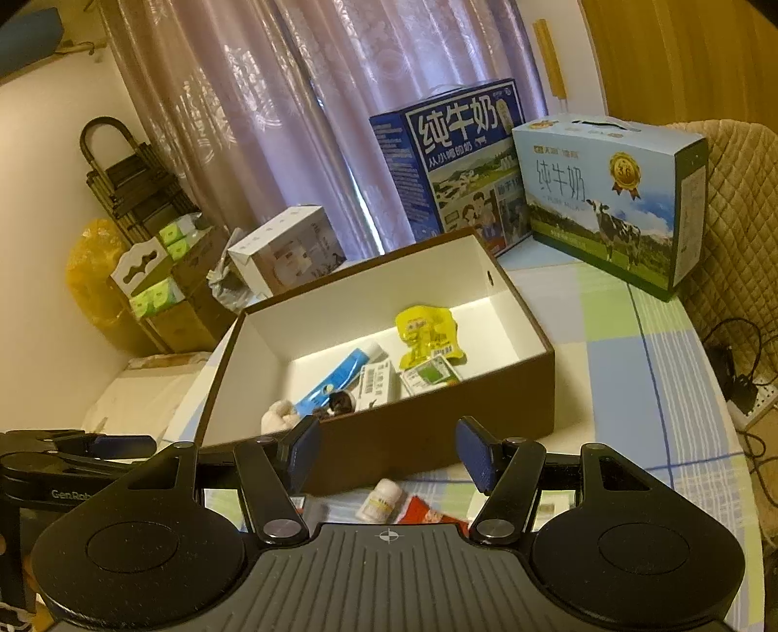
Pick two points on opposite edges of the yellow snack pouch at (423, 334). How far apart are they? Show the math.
Physical span ~ 7.4 cm
Opposite edges: (401, 339), (456, 328)
Span in the image = sqrt((456 - 401)**2 + (339 - 328)**2) = 56 px
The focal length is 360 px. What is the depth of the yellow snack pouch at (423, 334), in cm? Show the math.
Distance = focal length * physical span / span in the image = 360 * 7.4 / 56 = 47.6 cm
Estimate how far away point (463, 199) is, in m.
0.490
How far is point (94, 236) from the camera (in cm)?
118.8
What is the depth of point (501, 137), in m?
0.474
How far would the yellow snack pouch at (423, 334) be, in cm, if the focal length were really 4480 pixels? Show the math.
Distance = focal length * physical span / span in the image = 4480 * 7.4 / 56 = 592.0 cm
